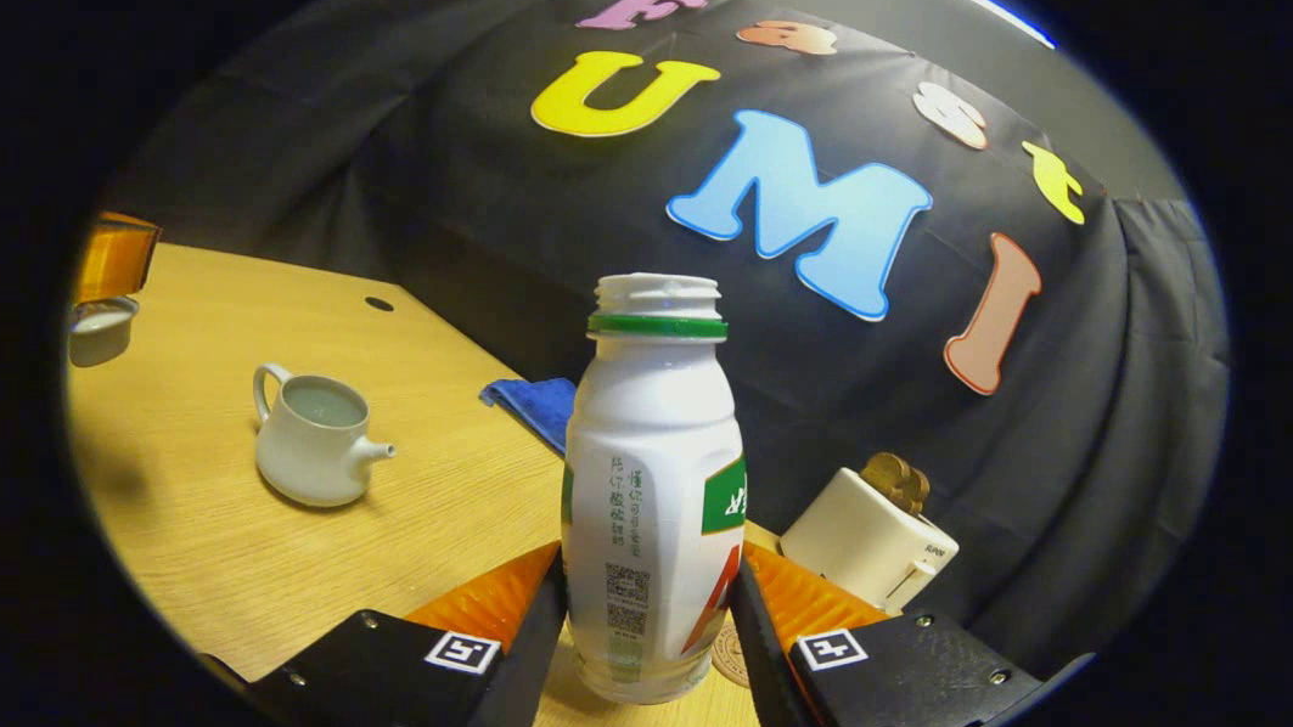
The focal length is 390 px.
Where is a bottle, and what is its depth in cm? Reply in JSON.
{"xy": [656, 451], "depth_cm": 8.5}
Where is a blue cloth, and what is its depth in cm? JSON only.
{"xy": [537, 403], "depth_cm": 47.1}
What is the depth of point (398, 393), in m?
0.365
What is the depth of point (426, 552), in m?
0.197
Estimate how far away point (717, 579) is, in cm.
9.8
